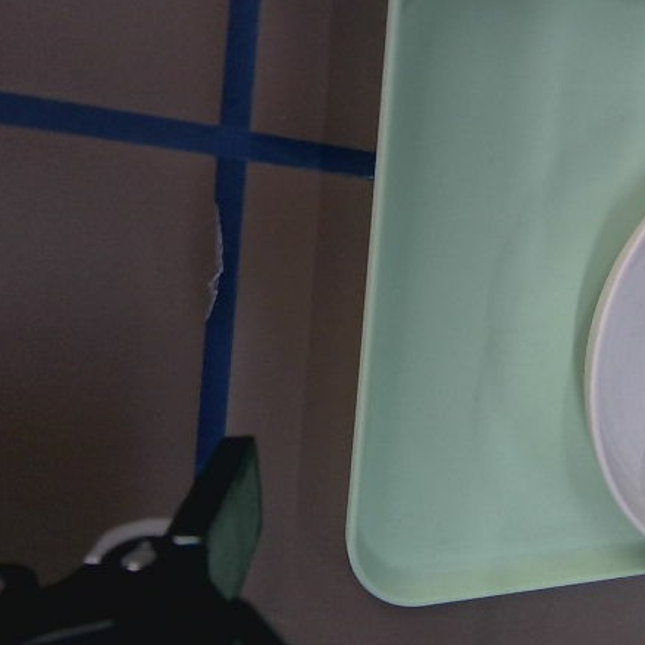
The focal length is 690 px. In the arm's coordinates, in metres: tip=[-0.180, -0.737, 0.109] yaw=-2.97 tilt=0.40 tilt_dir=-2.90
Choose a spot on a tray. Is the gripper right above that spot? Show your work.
Tray: at (566, 78)
Where the gripper would land: (337, 346)
Offset right in the image ≈ 0.096 m
Offset up in the image ≈ 0.100 m
Image right, in the arm's axes = (cos(yaw), sin(yaw)) = (cos(-2.97), sin(-2.97)) = (-0.985, -0.171)
Image up, in the arm's axes = (-sin(yaw), cos(yaw)) = (0.171, -0.985)
Move = offset right · image right + offset up · image up = 0.096 · (-0.985, -0.171) + 0.100 · (0.171, -0.985) = (-0.077, -0.115) m
New position = tip + move = (-0.180, -0.737) + (-0.077, -0.115) = (-0.257, -0.852) m
Length of the move = √((-0.077)² + (-0.115)²) = 0.138 m
Lined up (within 0.02 m)? 0.138 ≥ 0.02, so no
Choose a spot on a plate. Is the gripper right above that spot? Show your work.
Plate: at (644, 318)
Where the gripper would land: (337, 346)
Offset right in the image ≈ 0.136 m
Offset up in the image ≈ 0.000 m
Image right, in the arm's axes = (cos(yaw), sin(yaw)) = (cos(-2.97), sin(-2.97)) = (-0.985, -0.171)
Image up, in the arm's axes = (-sin(yaw), cos(yaw)) = (0.171, -0.985)
Move = offset right · image right + offset up · image up = 0.136 · (-0.985, -0.171) + 0.000 · (0.171, -0.985) = (-0.134, -0.023) m
New position = tip + move = (-0.180, -0.737) + (-0.134, -0.023) = (-0.314, -0.760) m
Length of the move = √((-0.134)² + (-0.023)²) = 0.136 m
Lined up (within 0.02 m)? 0.136 ≥ 0.02, so no
